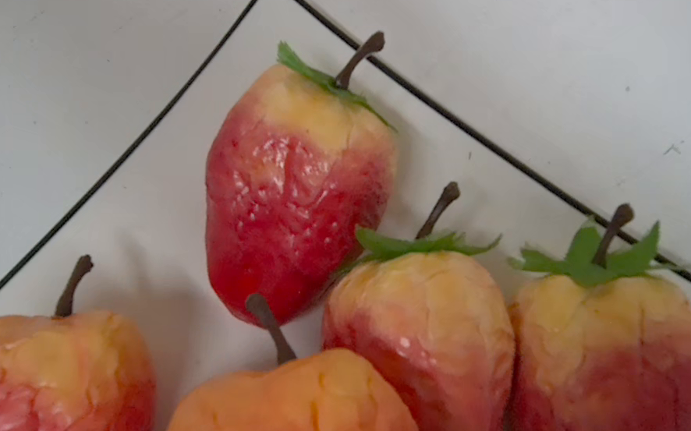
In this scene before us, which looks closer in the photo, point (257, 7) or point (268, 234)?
point (268, 234)

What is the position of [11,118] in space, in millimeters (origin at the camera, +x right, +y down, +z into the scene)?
(-133, -36, 208)

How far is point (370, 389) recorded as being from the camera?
0.096m

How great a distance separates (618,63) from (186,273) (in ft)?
0.619

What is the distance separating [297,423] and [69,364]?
0.067 m

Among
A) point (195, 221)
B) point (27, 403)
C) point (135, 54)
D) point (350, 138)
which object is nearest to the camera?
point (27, 403)

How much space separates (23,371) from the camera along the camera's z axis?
4.63 inches

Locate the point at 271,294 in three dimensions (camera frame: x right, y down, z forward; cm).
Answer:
(-2.2, 2.2, 15.5)

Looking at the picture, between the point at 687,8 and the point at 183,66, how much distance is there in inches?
8.42

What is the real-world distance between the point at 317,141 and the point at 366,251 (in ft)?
0.106

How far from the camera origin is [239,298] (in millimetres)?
159

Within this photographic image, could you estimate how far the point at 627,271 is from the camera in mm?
143

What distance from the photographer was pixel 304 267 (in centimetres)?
15.0

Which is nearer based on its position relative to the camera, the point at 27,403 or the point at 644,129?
the point at 27,403

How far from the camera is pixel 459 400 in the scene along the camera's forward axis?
120 millimetres

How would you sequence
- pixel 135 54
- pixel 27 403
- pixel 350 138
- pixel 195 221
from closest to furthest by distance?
pixel 27 403
pixel 350 138
pixel 195 221
pixel 135 54

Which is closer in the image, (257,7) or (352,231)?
(352,231)

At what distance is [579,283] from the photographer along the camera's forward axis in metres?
0.138

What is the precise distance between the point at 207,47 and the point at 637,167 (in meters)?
0.177

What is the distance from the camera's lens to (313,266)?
14.9cm

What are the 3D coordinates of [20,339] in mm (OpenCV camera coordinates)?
(-79, 28, 123)

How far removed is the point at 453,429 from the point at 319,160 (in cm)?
7.2

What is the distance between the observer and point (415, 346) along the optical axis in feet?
0.405
